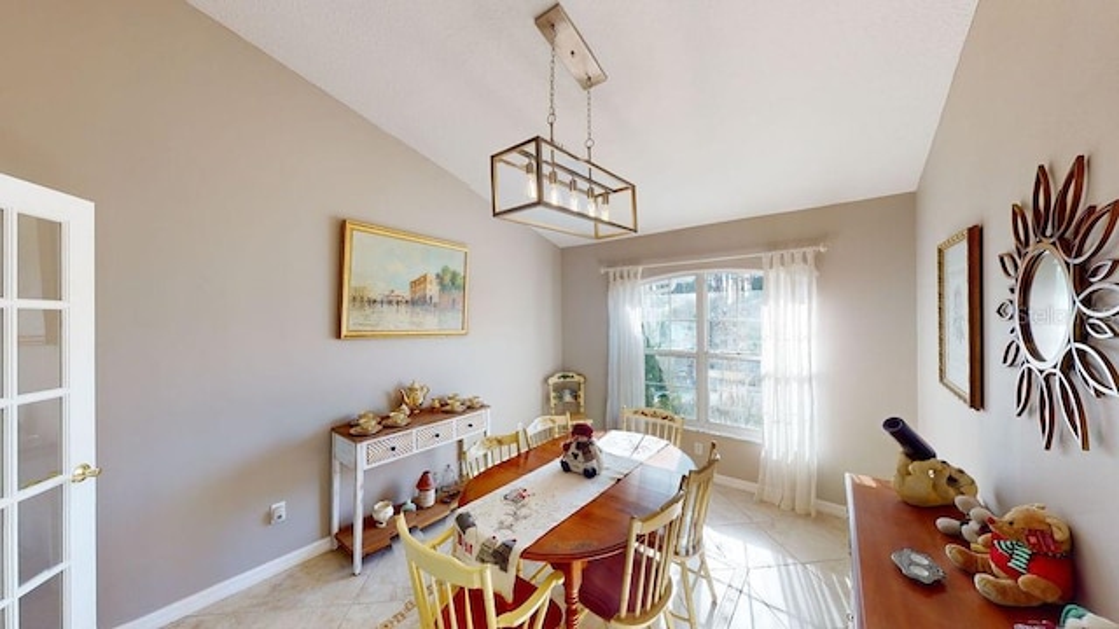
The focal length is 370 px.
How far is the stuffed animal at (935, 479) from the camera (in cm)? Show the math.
Edge pixels: (893, 476), (978, 492)
Actual span ≈ 30.9 cm
Apparent span = sqrt((978 - 893)^2 + (492 - 476)^2) = 86 px
Distance = focal length * actual span / apparent span = 370 * 30.9 / 86 = 132.9 cm
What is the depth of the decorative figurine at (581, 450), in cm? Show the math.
Edge pixels: (584, 422), (584, 476)
Actual span ≈ 28.5 cm
Apparent span = 476 - 422 = 54 px
Distance = focal length * actual span / apparent span = 370 * 28.5 / 54 = 195.3 cm
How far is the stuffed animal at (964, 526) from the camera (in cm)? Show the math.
Edge pixels: (977, 497), (944, 534)
Actual span ≈ 15.2 cm
Apparent span = sqrt((977 - 944)^2 + (534 - 497)^2) = 50 px
Distance = focal length * actual span / apparent span = 370 * 15.2 / 50 = 112.5 cm
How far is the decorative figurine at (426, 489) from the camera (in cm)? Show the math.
Edge pixels: (425, 470), (426, 508)
Actual span ≈ 28.1 cm
Apparent span = sqrt((426 - 425)^2 + (508 - 470)^2) = 38 px
Distance = focal length * actual span / apparent span = 370 * 28.1 / 38 = 273.6 cm
